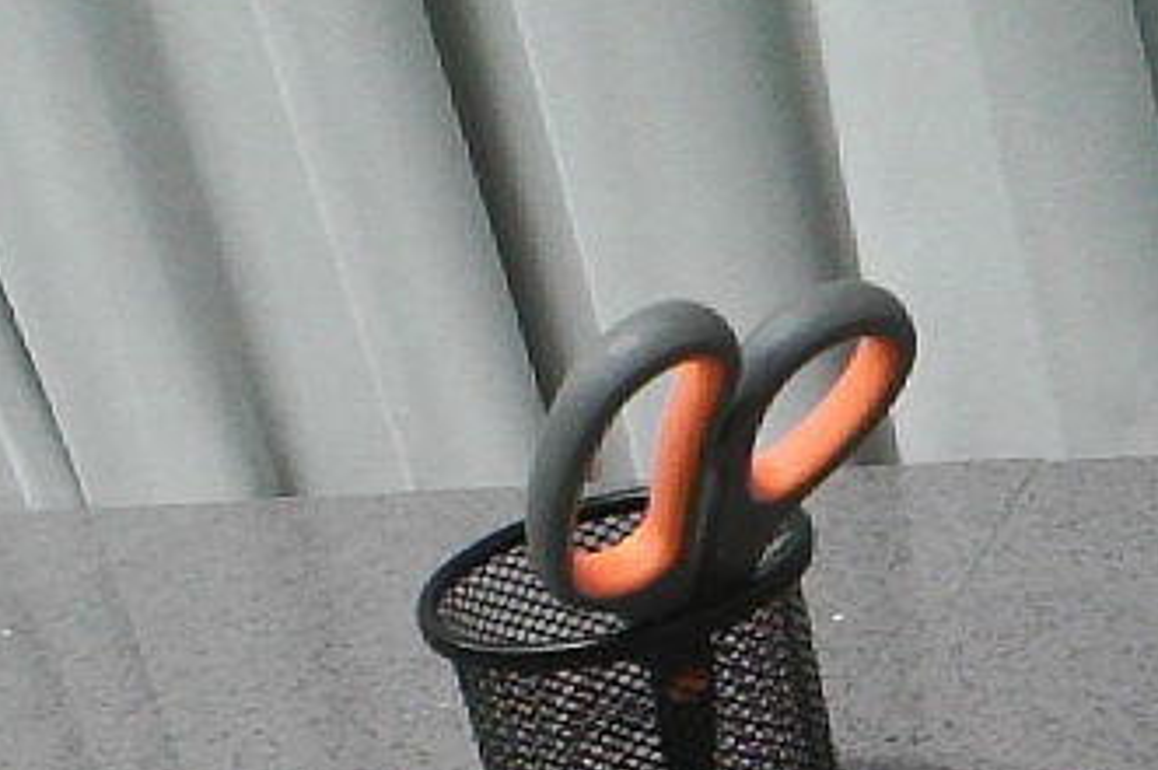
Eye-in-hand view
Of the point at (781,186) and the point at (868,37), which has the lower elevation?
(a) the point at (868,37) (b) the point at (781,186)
(b) the point at (781,186)
